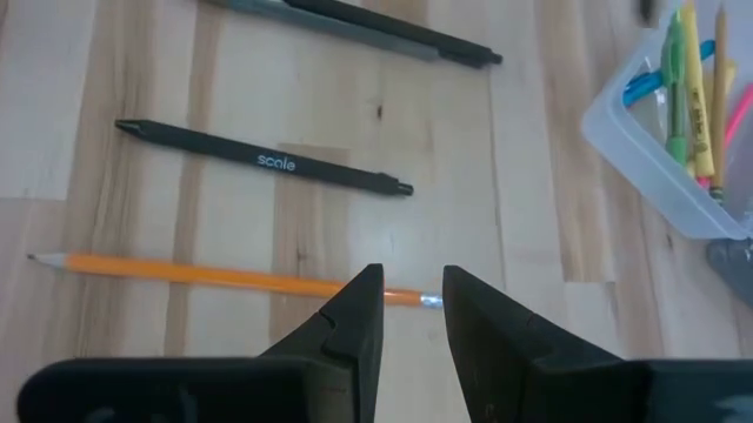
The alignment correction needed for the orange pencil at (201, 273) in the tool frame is 9.0 cm to the left and 2.9 cm down.
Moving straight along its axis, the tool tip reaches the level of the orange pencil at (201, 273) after 5.4 cm.
